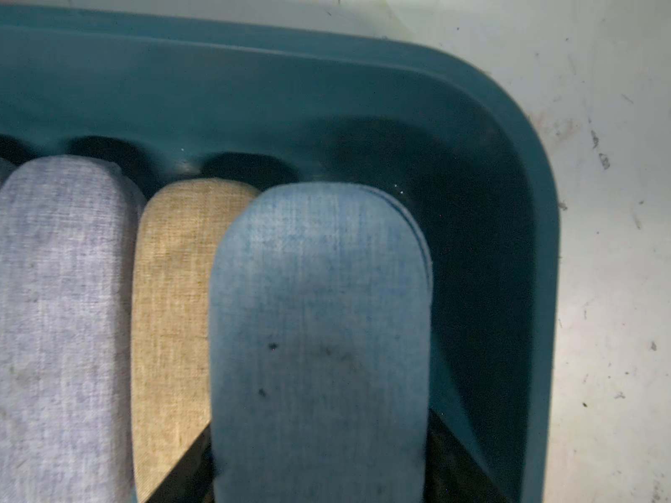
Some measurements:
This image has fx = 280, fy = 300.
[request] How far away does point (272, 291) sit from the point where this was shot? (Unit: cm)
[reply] Estimated at 6.6 centimeters.
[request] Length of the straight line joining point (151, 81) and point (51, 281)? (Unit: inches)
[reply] That's roughly 3.4 inches.
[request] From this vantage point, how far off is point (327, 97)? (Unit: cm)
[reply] Close to 10.0 centimeters.
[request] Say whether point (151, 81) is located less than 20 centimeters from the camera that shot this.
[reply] yes
